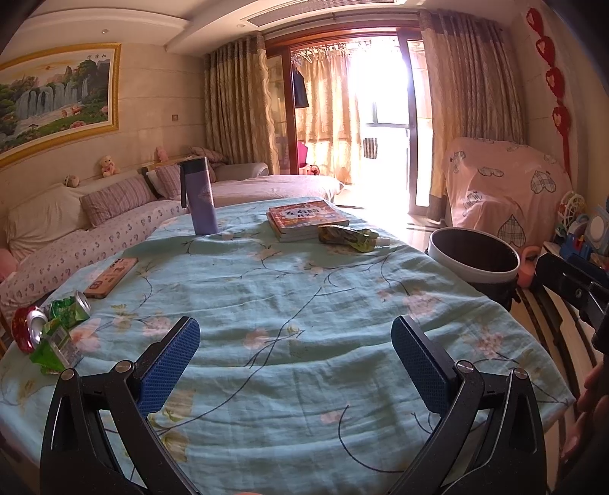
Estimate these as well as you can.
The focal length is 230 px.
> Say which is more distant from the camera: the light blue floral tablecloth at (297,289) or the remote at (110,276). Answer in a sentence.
The remote is deeper.
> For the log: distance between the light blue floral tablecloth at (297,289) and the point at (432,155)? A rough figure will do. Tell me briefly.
roughly 2.13 m
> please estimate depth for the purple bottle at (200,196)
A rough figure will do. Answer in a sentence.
It's about 0.51 m away.
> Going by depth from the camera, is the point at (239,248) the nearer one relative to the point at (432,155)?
yes
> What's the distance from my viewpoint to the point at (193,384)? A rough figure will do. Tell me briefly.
0.19 m, roughly.
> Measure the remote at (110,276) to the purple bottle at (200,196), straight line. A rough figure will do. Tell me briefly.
Straight line: 0.28 m.
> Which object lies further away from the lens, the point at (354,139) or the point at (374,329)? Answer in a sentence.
That's the point at (354,139).
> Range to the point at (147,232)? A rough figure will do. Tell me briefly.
Close to 1.42 m.
